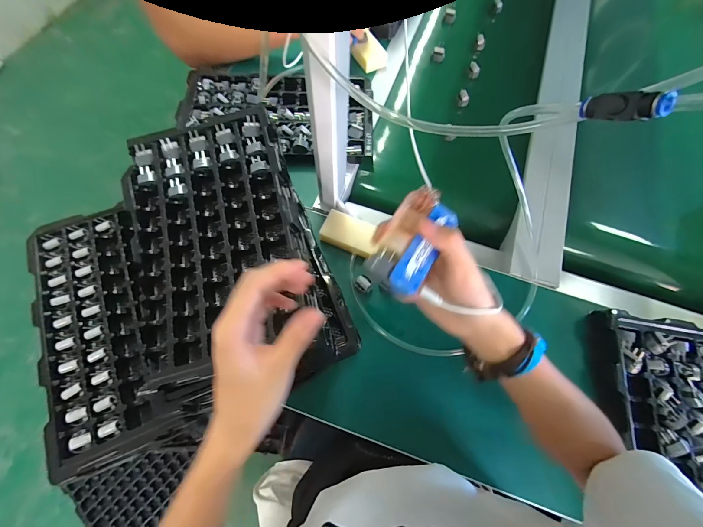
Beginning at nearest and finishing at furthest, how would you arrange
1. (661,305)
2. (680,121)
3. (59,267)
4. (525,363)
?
(525,363), (59,267), (661,305), (680,121)

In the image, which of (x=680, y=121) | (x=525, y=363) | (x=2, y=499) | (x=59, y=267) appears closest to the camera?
(x=525, y=363)

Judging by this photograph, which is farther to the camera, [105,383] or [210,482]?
[105,383]

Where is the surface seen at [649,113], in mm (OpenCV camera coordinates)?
(180, -91, 180)

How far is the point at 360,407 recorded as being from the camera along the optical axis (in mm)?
421

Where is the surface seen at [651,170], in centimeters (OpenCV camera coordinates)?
(63.0, -19.4, 62.6)

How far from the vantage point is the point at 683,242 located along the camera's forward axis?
56.4cm

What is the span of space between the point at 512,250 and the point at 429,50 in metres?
0.488

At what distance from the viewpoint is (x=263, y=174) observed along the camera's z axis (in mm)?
407

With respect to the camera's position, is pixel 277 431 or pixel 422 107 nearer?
pixel 422 107

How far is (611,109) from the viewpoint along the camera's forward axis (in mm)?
195

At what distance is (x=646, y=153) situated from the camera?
649 mm

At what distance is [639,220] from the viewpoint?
65.4 cm

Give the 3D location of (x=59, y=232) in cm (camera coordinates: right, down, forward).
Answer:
(-45.6, -4.9, 46.6)

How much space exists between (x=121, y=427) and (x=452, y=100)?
0.810 metres

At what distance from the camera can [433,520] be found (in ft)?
0.904

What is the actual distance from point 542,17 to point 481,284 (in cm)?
87.0

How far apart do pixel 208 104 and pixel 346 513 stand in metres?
0.659

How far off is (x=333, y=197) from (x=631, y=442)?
0.520m

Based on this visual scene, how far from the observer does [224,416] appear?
0.220 meters

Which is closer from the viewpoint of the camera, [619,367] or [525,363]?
[525,363]

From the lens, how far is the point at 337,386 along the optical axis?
429 millimetres

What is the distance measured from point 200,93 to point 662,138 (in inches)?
37.89
